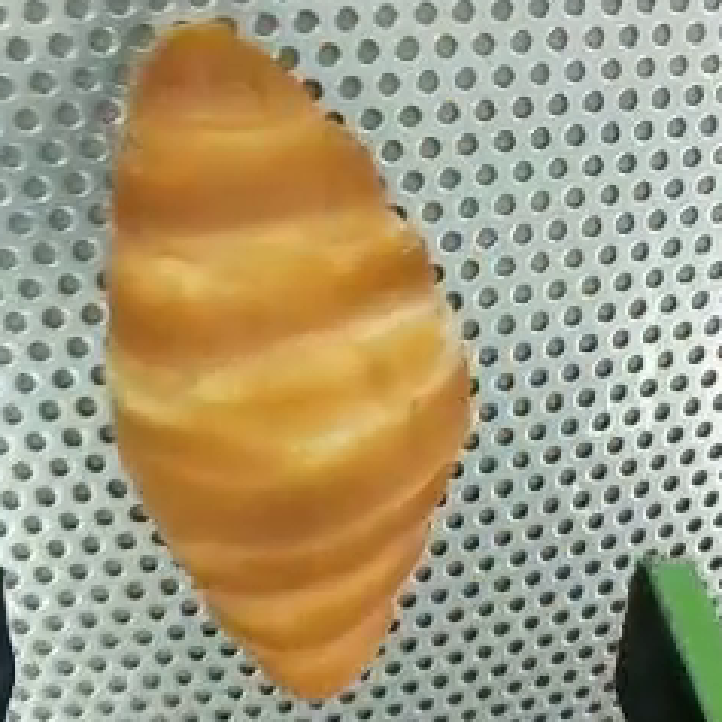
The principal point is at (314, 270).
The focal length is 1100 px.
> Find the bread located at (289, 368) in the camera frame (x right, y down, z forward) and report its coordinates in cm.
[-0.4, 1.7, 18.6]
